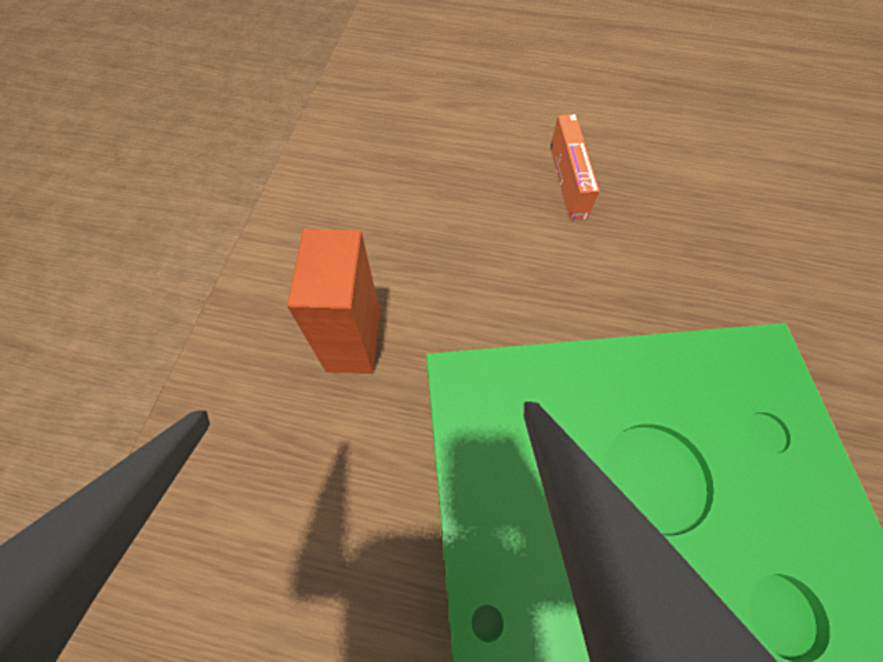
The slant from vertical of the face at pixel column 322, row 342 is 0 degrees.
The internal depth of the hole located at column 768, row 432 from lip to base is 3 mm.
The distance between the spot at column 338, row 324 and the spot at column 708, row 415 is 177 mm.
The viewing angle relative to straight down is 26 degrees.
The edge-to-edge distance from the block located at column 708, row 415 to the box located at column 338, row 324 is 29 mm.
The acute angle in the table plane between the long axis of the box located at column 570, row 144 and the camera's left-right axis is 85 degrees.
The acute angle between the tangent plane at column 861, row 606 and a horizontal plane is 0 degrees.
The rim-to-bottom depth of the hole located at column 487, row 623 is 9 mm.
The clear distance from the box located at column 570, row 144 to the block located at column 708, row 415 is 95 mm.
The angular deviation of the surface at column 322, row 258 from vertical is 90 degrees.
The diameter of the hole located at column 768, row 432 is 20 mm.
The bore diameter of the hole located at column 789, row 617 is 30 mm.
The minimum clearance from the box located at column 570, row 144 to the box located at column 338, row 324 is 136 mm.
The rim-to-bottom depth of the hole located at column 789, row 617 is 8 mm.
